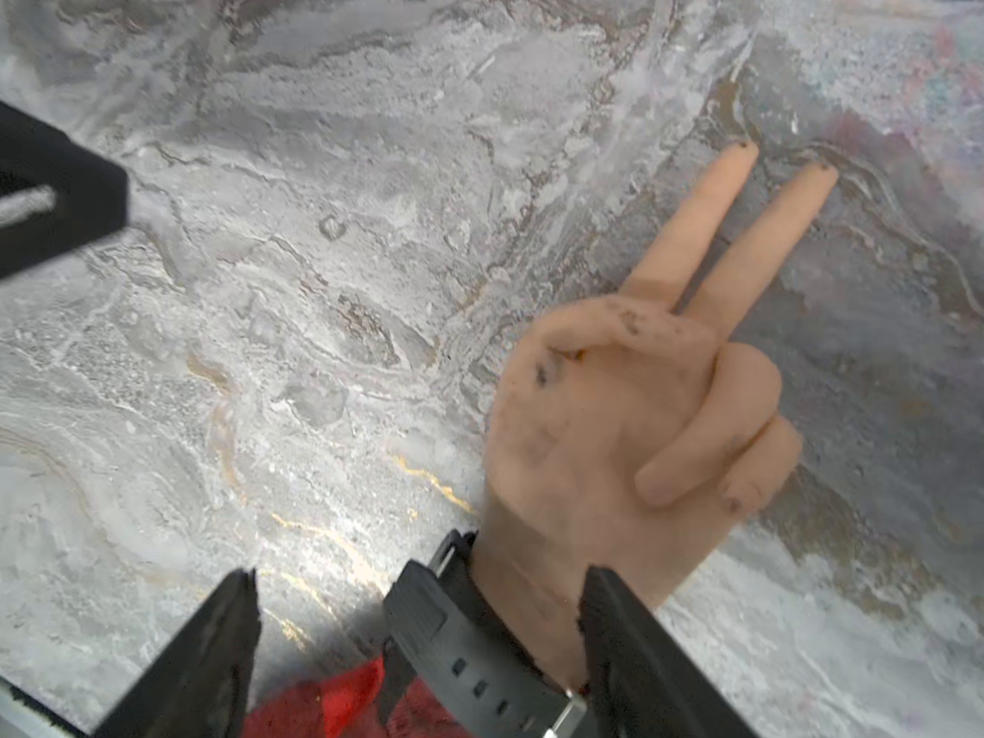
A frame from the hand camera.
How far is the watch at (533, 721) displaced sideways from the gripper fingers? 2.8 centimetres to the right
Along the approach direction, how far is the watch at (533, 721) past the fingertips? 1.6 centimetres
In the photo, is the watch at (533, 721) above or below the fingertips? below
